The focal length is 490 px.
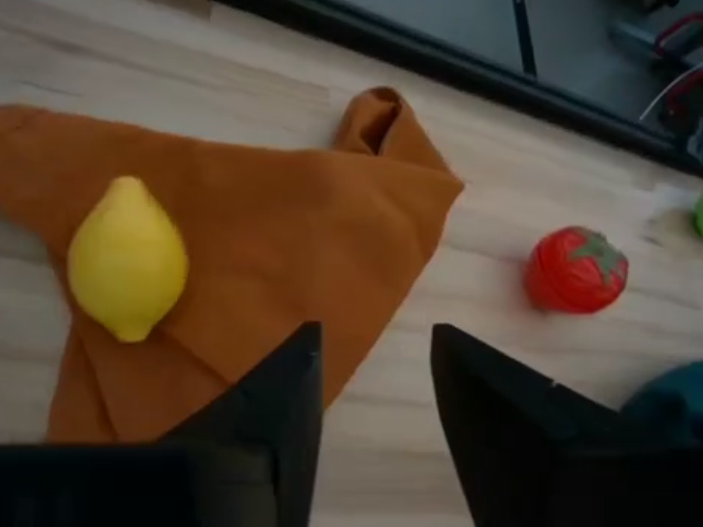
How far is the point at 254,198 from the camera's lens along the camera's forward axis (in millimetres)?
216

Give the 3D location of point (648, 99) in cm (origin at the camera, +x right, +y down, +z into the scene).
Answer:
(142.8, -78.9, 238.2)

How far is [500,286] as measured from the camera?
0.309 m

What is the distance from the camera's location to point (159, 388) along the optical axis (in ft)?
0.614

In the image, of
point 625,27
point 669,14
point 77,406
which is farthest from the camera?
point 669,14

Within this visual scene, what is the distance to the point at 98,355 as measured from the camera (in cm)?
18.8

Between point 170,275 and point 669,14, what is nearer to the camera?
point 170,275

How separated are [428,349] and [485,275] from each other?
69 mm

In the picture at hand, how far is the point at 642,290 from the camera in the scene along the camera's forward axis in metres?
0.371

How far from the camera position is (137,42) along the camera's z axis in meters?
0.258

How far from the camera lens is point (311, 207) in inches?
8.36

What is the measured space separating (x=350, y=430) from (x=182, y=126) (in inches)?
6.96

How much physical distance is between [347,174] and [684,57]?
2871 millimetres

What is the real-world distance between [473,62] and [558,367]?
22.3 centimetres

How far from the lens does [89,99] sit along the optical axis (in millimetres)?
235

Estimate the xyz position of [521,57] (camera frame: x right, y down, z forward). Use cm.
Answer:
(71.5, -86.4, 206.5)

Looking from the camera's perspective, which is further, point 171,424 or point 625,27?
point 625,27

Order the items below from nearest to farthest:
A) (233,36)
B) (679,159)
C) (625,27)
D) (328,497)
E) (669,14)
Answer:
(328,497) < (233,36) < (679,159) < (625,27) < (669,14)

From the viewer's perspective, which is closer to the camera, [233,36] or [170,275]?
[170,275]

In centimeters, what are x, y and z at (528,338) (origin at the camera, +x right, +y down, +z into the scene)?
(10.9, 4.6, 30.3)

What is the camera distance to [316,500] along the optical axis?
0.215 meters

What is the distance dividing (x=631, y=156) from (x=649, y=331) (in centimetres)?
16.5

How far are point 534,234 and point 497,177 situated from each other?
1.85 inches
